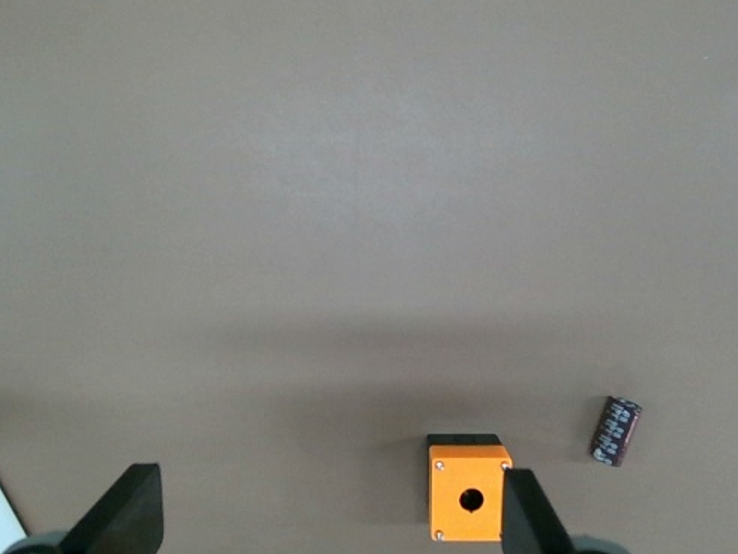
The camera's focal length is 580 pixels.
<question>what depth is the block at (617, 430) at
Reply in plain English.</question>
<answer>The camera is separated from the block at (617, 430) by 21.8 inches.</answer>
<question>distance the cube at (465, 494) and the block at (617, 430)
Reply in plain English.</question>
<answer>Measured point to point, the cube at (465, 494) and the block at (617, 430) are 6.3 inches apart.</answer>
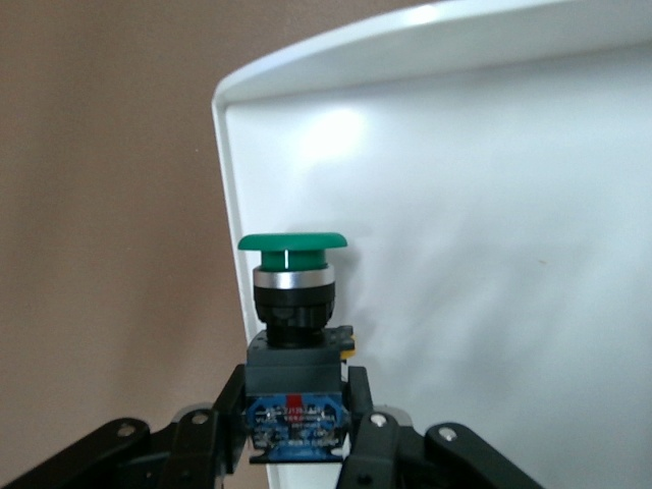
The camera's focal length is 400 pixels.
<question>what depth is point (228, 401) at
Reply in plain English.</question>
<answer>The camera is separated from point (228, 401) by 5.1 inches.</answer>
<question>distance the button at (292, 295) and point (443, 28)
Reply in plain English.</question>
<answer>Measured point to point, the button at (292, 295) and point (443, 28) are 3.7 inches apart.</answer>
